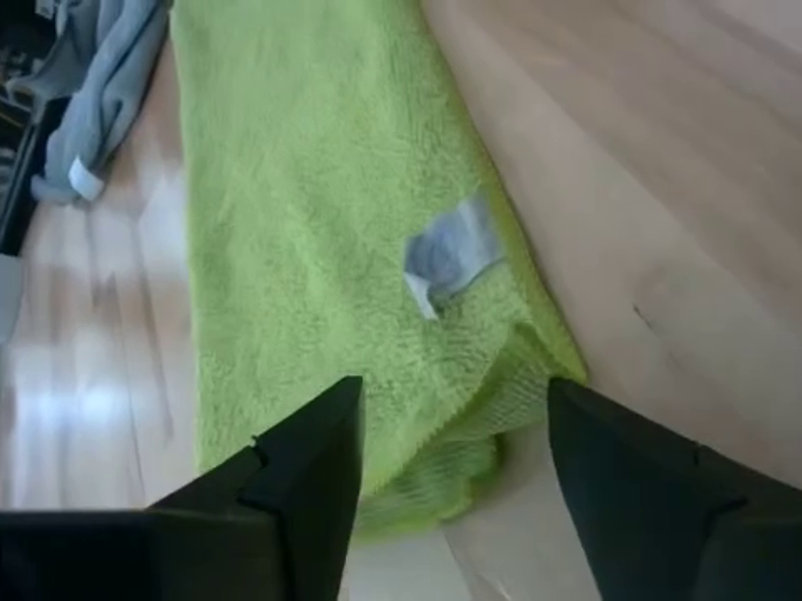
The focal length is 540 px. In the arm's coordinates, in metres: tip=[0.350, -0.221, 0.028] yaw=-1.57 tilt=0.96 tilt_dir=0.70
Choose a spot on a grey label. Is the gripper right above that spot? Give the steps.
Grey label: at (451, 259)
Going straight down, the gripper lands at: (520, 411)
Gap right in the picture ≈ -0.016 m
Gap up in the picture ≈ 0.043 m
Picture right, in the arm's axes = (cos(yaw), sin(yaw)) = (cos(-1.57), sin(-1.57)) = (0.001, -1.000)
Picture up, in the arm's axes = (-sin(yaw), cos(yaw)) = (1.000, 0.001)
Move = gap right · picture right + gap up · picture up = -0.016 · (0.001, -1.000) + 0.043 · (1.000, 0.001) = (0.043, 0.016) m
Goal = tip + move = (0.350, -0.221) + (0.043, 0.016) = (0.393, -0.205) m
Distance to move = √(0.043² + 0.016²) = 0.046 m
Lined up (within 0.02 m)? 0.046 ≥ 0.02, so no
